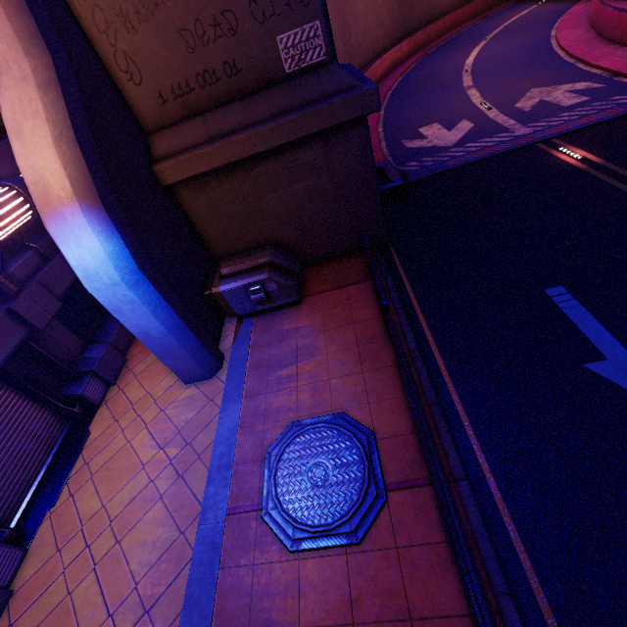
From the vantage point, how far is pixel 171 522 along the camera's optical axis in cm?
538

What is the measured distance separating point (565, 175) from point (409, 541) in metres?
10.7

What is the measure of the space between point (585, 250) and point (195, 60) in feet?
31.0

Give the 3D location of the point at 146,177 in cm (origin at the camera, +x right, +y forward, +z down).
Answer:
(-370, 695, -301)

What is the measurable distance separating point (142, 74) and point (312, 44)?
3.63 meters

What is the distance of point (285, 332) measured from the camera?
7.86 meters

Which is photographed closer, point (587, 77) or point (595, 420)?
point (595, 420)

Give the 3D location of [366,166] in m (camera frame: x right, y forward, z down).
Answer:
(1.31, 7.70, -3.62)

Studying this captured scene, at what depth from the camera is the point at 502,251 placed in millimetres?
7879

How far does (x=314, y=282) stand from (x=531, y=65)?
19372mm

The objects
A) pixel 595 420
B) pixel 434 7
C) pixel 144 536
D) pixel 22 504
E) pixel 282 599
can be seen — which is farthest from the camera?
pixel 434 7

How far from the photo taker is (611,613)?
3.46 meters

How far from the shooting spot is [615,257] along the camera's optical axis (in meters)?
6.74

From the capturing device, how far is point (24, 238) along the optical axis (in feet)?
24.7

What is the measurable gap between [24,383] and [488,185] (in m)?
13.6

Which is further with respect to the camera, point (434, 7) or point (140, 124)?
point (434, 7)

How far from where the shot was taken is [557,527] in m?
4.07

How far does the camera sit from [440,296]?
7.44 meters

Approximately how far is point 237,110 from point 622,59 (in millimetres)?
17933

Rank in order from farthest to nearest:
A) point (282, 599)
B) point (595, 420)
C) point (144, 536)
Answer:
point (144, 536)
point (595, 420)
point (282, 599)

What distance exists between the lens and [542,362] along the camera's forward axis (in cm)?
562

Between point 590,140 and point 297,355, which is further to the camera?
point 590,140

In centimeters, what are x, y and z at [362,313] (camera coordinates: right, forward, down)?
(119, 754, -1)
